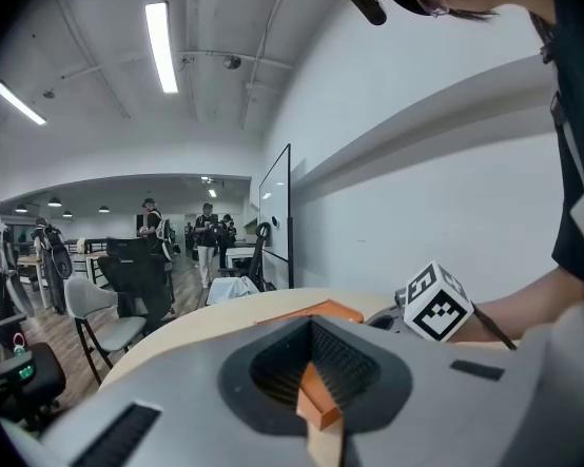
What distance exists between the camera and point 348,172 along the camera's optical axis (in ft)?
3.19

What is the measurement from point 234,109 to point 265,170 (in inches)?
54.65

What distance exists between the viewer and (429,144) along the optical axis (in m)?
0.47

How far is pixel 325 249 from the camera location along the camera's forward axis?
1.25 m

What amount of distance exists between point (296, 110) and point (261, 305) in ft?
5.69

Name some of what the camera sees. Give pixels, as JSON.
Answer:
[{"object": "box", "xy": [312, 311]}]

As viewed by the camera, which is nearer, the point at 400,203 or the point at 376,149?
the point at 400,203

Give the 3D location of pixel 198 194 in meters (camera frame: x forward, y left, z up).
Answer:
(4.581, 2.899, 1.214)

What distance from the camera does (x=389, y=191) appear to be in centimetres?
68.2

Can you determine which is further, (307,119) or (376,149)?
(307,119)

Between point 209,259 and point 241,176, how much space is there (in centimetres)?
179.4

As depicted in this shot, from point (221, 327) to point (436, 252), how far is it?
2.707 ft

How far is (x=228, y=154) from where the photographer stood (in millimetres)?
2910

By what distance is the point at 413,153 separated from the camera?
540 millimetres

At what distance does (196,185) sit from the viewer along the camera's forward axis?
451.9cm

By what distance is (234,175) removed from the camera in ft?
9.84

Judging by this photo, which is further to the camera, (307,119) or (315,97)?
(307,119)

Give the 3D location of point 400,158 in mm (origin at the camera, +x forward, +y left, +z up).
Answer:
(611, -497, 359)
